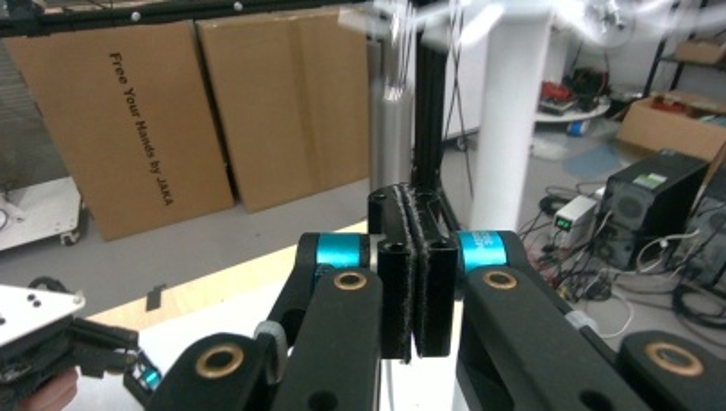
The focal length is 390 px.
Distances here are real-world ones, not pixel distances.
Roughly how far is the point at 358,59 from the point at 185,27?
0.78 m

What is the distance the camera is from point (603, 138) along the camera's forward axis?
8.591 feet

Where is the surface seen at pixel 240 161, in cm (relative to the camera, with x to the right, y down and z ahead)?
(-58.6, -21.0, 185.3)

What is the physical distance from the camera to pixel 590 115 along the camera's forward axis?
2682 millimetres

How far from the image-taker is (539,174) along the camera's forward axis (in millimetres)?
2258

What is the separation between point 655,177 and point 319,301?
1.73 metres

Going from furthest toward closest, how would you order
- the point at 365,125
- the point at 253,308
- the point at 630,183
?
the point at 365,125, the point at 630,183, the point at 253,308

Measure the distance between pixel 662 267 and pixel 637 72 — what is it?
6.511 ft

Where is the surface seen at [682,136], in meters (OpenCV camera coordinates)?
(1.697, -0.367, 2.062)

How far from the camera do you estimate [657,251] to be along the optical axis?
1477 mm

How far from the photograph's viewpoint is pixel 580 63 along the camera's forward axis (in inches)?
123.89

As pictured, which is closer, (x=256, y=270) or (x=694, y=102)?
(x=256, y=270)

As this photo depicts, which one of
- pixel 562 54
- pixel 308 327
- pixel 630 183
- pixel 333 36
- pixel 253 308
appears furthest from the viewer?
pixel 562 54

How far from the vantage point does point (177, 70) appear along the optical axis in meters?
1.63

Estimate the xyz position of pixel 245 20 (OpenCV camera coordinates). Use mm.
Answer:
(-493, -779, 1618)

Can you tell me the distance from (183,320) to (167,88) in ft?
4.56

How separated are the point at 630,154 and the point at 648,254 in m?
1.17

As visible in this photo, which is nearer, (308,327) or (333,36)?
(308,327)

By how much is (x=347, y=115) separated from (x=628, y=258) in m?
1.39

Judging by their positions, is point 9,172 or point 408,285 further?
point 9,172

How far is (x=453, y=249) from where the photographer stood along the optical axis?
8.0 cm

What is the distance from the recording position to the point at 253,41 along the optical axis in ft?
5.38

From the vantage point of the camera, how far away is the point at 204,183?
1907mm
